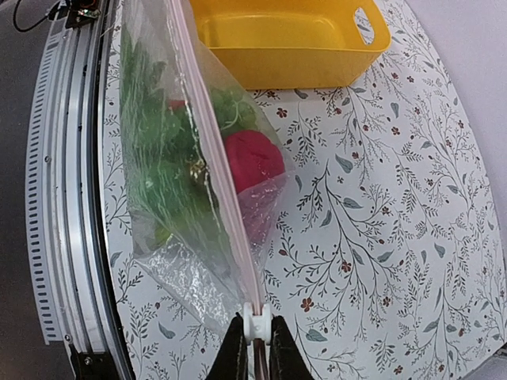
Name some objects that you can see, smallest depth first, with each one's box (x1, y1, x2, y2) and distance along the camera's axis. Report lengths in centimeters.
1. red toy vegetable: [224, 130, 285, 194]; 23.1 cm
2. yellow plastic bin: [191, 0, 391, 89]; 42.2 cm

